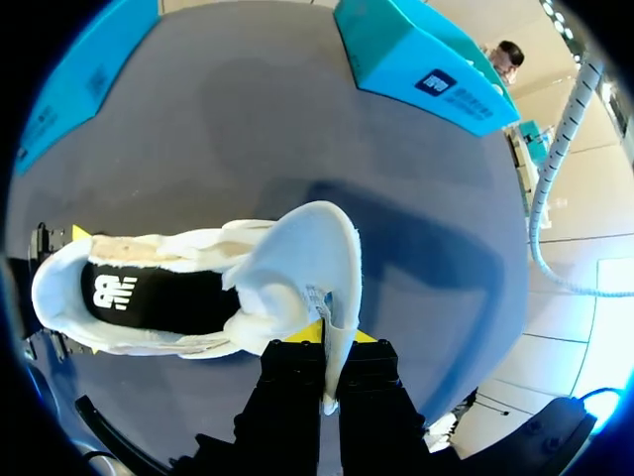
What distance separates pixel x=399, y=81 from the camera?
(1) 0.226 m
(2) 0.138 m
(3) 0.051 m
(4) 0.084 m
1
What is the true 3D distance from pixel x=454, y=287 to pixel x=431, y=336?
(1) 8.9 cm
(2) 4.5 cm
1
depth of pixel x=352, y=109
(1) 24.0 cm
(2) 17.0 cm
1
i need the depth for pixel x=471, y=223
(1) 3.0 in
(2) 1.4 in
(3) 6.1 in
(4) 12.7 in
4
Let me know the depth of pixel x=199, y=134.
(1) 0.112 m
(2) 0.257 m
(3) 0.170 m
3
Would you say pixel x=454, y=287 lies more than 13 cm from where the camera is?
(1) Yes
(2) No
1
